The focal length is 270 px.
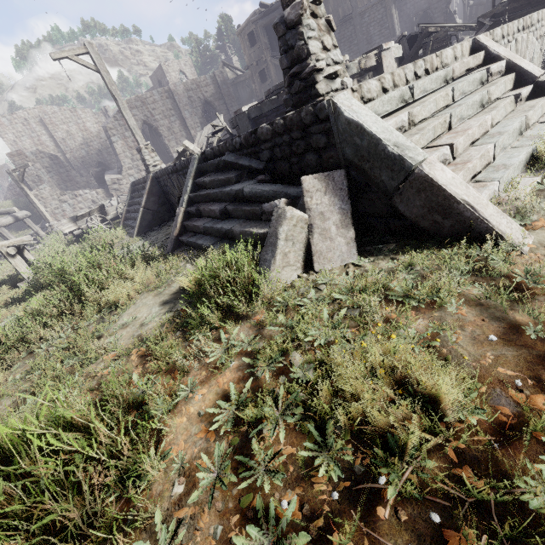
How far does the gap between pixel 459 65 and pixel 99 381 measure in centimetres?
642

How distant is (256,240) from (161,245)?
4222mm

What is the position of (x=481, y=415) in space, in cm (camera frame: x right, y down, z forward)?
(103, 70, 134)

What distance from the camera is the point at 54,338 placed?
4156 millimetres

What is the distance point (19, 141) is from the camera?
113ft

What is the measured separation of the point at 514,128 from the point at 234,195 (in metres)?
3.91

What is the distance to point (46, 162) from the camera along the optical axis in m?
28.8

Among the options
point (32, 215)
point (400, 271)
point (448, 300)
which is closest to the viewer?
point (448, 300)

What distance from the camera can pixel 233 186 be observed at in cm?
445

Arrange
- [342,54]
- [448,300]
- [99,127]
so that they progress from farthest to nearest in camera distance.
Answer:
1. [99,127]
2. [342,54]
3. [448,300]

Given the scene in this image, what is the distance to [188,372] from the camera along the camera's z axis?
2453 millimetres

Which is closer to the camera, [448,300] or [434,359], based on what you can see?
[434,359]

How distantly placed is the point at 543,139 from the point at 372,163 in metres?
2.39

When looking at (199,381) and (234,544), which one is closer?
(234,544)

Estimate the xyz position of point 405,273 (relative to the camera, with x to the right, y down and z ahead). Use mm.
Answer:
(1248, 12, 2553)

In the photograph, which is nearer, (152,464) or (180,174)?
(152,464)

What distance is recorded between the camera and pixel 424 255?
2.71 meters

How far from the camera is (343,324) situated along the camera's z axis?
208 centimetres

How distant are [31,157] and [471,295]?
3355cm

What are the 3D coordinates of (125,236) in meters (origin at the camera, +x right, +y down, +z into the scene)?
(-5.53, -1.36, 10.27)

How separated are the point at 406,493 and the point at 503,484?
1.30 feet

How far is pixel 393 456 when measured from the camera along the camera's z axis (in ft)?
4.51

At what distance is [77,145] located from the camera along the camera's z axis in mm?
37656
